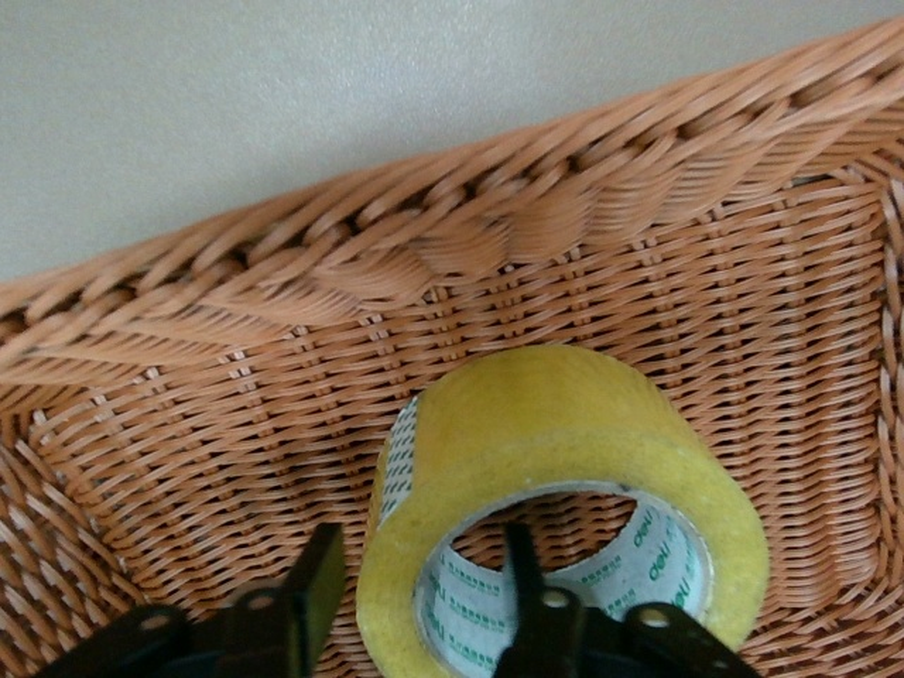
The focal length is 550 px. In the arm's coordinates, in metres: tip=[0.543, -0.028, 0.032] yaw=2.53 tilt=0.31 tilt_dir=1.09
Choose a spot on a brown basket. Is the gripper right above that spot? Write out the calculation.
Brown basket: pixel (205, 382)
Going straight down, the gripper lands at: (422, 552)
Error right in the picture: about -0.067 m
Error up in the picture: about 0.045 m
Picture right, in the arm's axes = (cos(yaw), sin(yaw)) = (cos(2.53), sin(2.53)) = (-0.819, 0.574)
Picture up, in the arm's axes = (-sin(yaw), cos(yaw)) = (-0.574, -0.819)
Move = error right * picture right + error up * picture up = -0.067 * (-0.819, 0.574) + 0.045 * (-0.574, -0.819) = (0.029, -0.075) m
New position = tip + move = (0.543, -0.028) + (0.029, -0.075) = (0.572, -0.103) m
Length of the move = sqrt(0.029^2 + (-0.075)^2) = 0.080 m
Lined up (within 0.02 m)? 0.080 >= 0.02, so no
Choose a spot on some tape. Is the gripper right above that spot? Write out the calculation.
Tape: pixel (519, 424)
Going straight down, the gripper lands at: (422, 552)
Error right in the picture: about 0.026 m
Error up in the picture: about 0.050 m
Picture right, in the arm's axes = (cos(yaw), sin(yaw)) = (cos(2.53), sin(2.53)) = (-0.819, 0.574)
Picture up, in the arm's axes = (-sin(yaw), cos(yaw)) = (-0.574, -0.819)
Move = error right * picture right + error up * picture up = 0.026 * (-0.819, 0.574) + 0.050 * (-0.574, -0.819) = (-0.050, -0.026) m
New position = tip + move = (0.543, -0.028) + (-0.050, -0.026) = (0.493, -0.054) m
Length of the move = sqrt((-0.050)^2 + (-0.026)^2) = 0.056 m
Lined up (within 0.02 m)? 0.056 >= 0.02, so no
